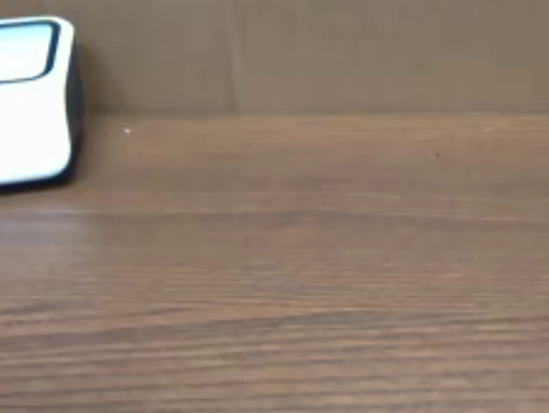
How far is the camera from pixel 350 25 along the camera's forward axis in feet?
1.988

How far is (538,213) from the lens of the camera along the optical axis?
0.478 m

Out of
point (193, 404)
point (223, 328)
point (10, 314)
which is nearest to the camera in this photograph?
point (193, 404)

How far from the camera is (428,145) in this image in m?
0.576

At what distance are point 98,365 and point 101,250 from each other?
107 mm

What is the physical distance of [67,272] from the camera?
1.565ft

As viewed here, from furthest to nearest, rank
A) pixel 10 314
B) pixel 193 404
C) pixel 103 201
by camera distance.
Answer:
pixel 103 201
pixel 10 314
pixel 193 404

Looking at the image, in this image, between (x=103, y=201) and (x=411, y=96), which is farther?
(x=411, y=96)

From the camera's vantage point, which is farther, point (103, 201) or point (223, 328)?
point (103, 201)

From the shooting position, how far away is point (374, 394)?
0.361 m

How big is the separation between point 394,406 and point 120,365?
5.29 inches

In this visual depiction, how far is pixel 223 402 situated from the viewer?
0.369m

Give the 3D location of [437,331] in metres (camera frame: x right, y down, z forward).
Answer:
(0.082, 0.062, 0.392)

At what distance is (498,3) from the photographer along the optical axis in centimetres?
57.2

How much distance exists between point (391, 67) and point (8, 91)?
0.907ft

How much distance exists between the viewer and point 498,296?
1.343ft

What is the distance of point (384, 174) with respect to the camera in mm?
540

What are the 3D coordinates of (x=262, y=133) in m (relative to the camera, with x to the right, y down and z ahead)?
(-0.007, -0.057, 0.620)

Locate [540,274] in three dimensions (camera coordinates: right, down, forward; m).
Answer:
(0.146, 0.038, 0.422)

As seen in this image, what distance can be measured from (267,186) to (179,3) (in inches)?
7.13

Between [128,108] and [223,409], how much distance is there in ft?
1.229

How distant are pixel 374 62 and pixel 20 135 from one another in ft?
0.859
